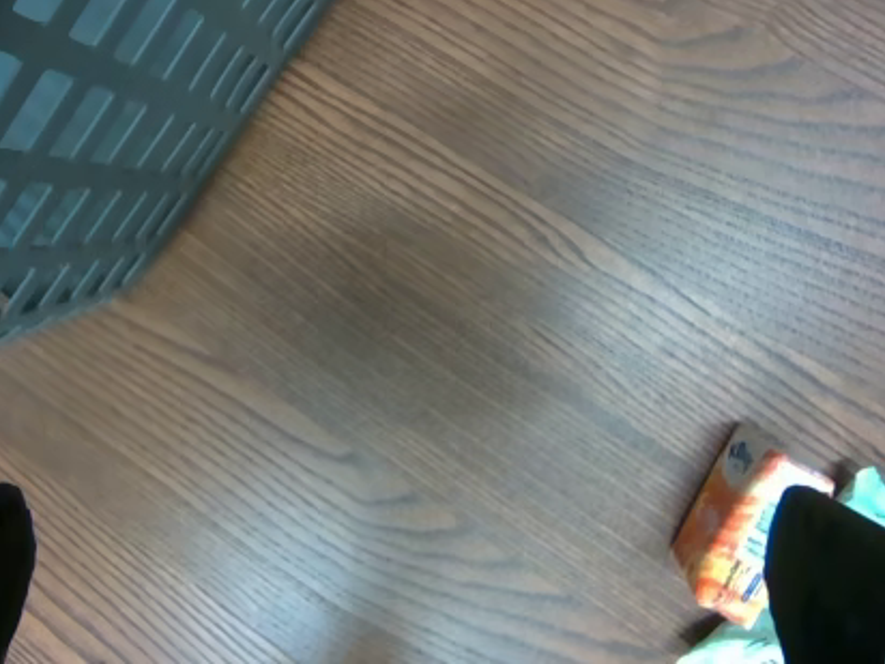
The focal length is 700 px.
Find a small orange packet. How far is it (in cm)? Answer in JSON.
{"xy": [722, 533], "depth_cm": 29.8}
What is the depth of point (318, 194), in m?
0.372
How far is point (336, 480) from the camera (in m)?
0.377
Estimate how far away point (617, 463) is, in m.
0.351
